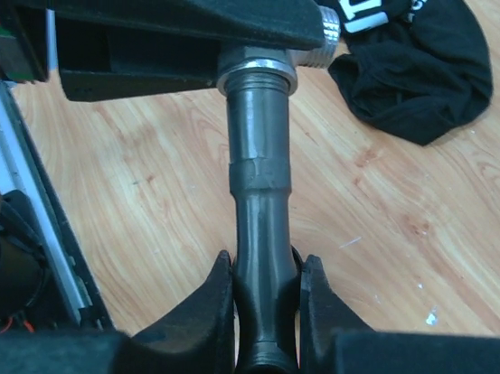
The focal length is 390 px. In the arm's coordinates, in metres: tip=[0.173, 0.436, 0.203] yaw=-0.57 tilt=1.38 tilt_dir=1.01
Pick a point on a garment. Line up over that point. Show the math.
Garment: pixel (412, 74)
Going straight down, the gripper lands at: (274, 265)
Gap right in the picture ≈ 0.128 m
Gap up in the picture ≈ 0.276 m
Picture right, in the arm's axes = (cos(yaw), sin(yaw)) = (cos(-0.57), sin(-0.57)) = (0.842, -0.540)
Picture up, in the arm's axes = (-sin(yaw), cos(yaw)) = (0.540, 0.842)
Move = gap right × picture right + gap up × picture up = 0.128 × (0.842, -0.540) + 0.276 × (0.540, 0.842) = (0.257, 0.163) m
Target = tip + move = (0.173, 0.436) + (0.257, 0.163) = (0.430, 0.599) m
Length of the move = √(0.257² + 0.163²) = 0.304 m
Lined up before moving (within 0.02 m)? 0.304 ≥ 0.02, so no
